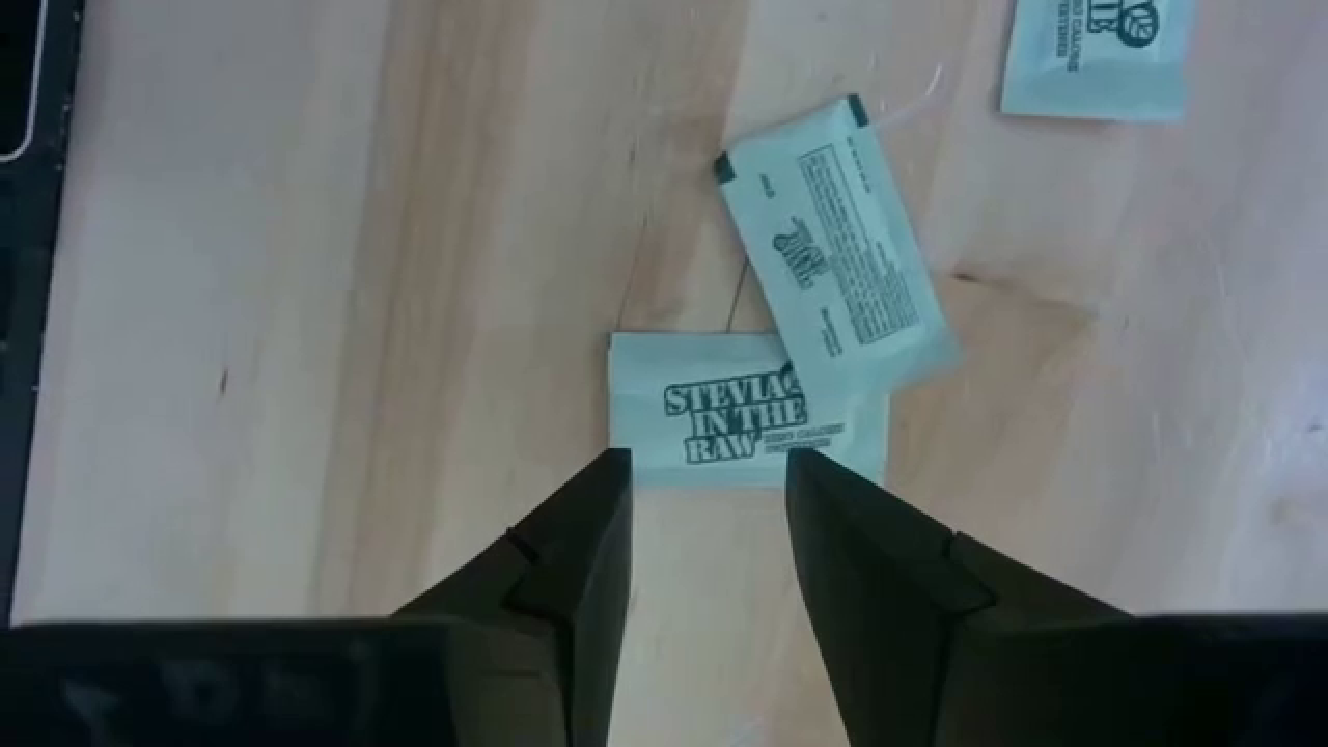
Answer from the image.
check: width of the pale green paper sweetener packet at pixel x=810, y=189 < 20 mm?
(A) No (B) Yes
A

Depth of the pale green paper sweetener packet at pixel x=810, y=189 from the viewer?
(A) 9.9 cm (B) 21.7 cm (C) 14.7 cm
C

